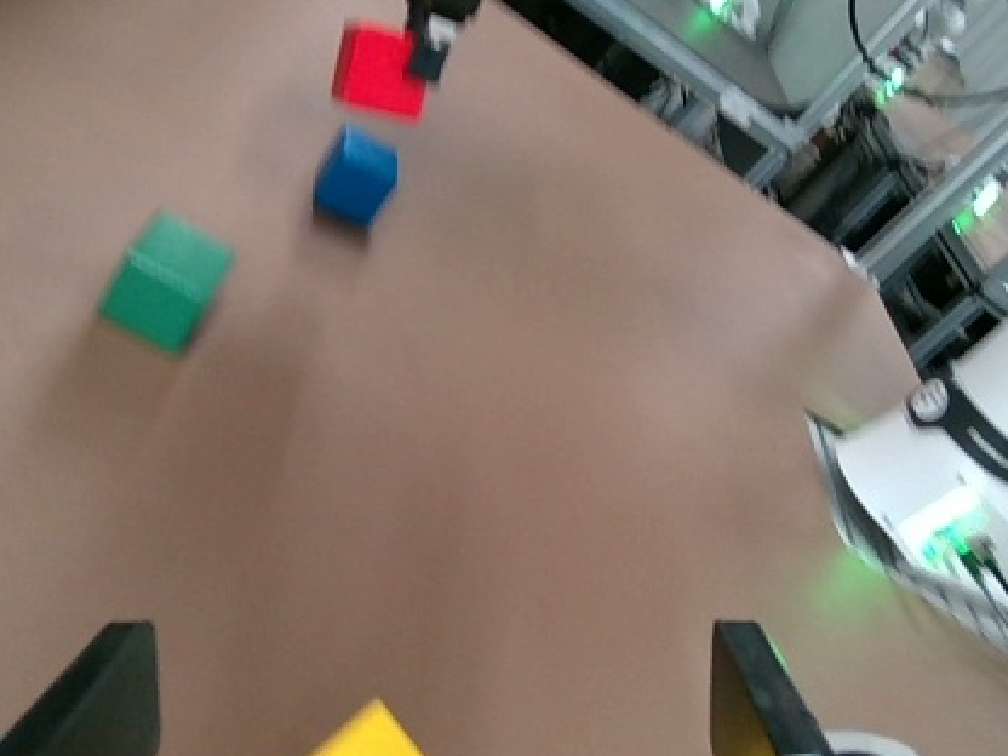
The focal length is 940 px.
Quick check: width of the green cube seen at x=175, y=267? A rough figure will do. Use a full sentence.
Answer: To grasp the green cube seen at x=175, y=267, the gripper must open about 51 millimetres.
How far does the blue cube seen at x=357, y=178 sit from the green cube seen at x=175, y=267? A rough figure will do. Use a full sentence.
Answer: The vector from the green cube seen at x=175, y=267 to the blue cube seen at x=357, y=178 has a length of 233 millimetres.
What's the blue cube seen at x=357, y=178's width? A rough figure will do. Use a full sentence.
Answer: The breadth of the blue cube seen at x=357, y=178 is about 54 millimetres.
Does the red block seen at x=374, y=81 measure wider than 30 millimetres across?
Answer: yes
